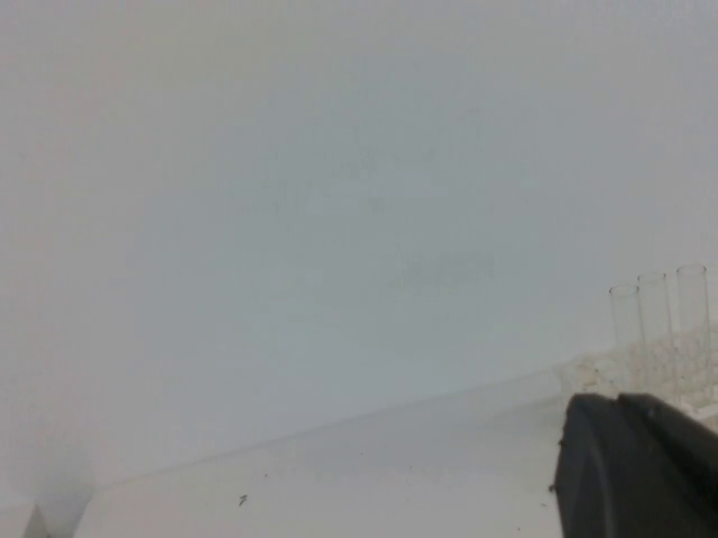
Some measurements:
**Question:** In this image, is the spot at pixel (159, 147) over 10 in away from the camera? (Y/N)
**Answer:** Y.

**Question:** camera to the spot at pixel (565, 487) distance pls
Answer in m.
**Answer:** 0.114 m.

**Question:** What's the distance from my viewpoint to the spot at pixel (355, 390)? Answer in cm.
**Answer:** 60.0 cm.

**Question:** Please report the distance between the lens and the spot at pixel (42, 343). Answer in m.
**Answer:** 0.542 m.

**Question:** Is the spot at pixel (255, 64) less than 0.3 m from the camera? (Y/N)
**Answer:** N.

